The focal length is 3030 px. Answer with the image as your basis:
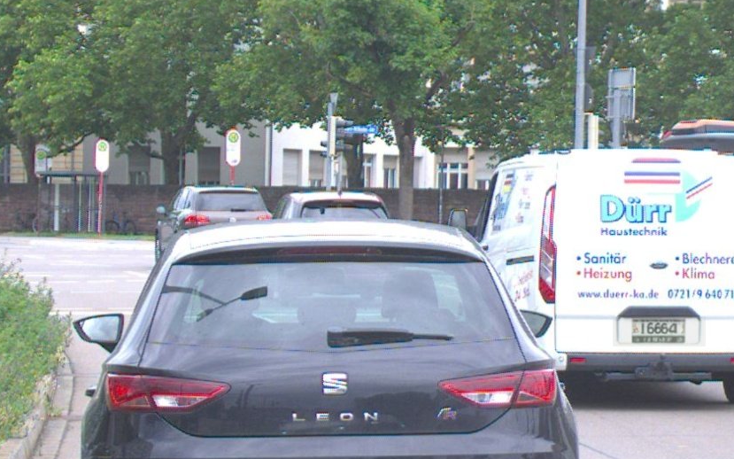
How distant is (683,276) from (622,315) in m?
0.53

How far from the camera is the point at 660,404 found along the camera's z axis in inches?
921

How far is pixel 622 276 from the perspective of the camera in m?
22.4

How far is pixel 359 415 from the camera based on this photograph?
9534 mm

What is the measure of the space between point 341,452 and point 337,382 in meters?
0.22

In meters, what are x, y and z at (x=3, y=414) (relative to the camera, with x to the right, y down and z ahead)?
(-1.91, 0.97, 16.03)

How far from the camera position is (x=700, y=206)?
22.6 m

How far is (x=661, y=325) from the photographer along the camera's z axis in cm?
2237

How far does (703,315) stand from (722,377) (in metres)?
0.55

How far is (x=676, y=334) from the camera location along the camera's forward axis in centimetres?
2245

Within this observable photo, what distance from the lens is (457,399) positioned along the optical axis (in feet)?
31.8

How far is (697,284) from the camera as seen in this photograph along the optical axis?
22489 mm

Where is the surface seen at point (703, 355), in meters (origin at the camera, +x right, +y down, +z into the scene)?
(2.50, 0.93, 22.50)

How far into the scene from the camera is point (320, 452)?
9524 mm

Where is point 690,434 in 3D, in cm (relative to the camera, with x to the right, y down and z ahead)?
(220, 138, 2061)
